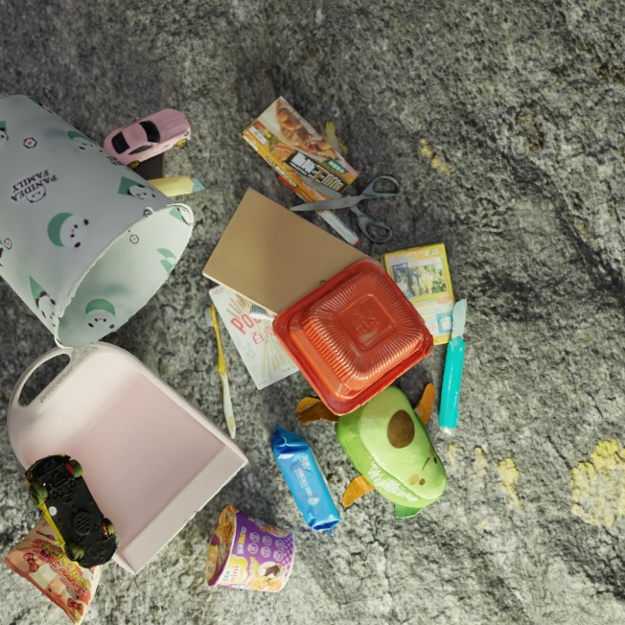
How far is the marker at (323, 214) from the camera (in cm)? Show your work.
Opposite edges: (281, 175), (357, 245)
True size across the line of sight ≈ 14.3 cm
Size in the image = √((357 - 281)² + (245 - 175)²) = 103 px
Focal length ≈ 880 px
Distance from the camera = focal length · true size / size in the image = 880 · 14.3 / 103 = 122.2 cm
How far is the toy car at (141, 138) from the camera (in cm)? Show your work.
Opposite edges: (111, 155), (186, 118)
True size across the line of sight ≈ 11.2 cm
Size in the image = √((186 - 111)² + (155 - 118)²) = 84 px
Distance from the camera = focal length · true size / size in the image = 880 · 11.2 / 84 = 117.3 cm
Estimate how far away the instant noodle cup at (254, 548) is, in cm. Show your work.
Opposite edges: (208, 548), (294, 548)
True size across the line of sight ≈ 11.9 cm
Size in the image = 294 - 208 = 86 px
Distance from the camera = focal length · true size / size in the image = 880 · 11.9 / 86 = 121.8 cm
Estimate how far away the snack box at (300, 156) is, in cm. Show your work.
Opposite edges: (262, 111), (342, 192)
True size across the line of sight ≈ 15.5 cm
Size in the image = √((342 - 262)² + (192 - 111)²) = 114 px
Distance from the camera = focal length · true size / size in the image = 880 · 15.5 / 114 = 119.6 cm
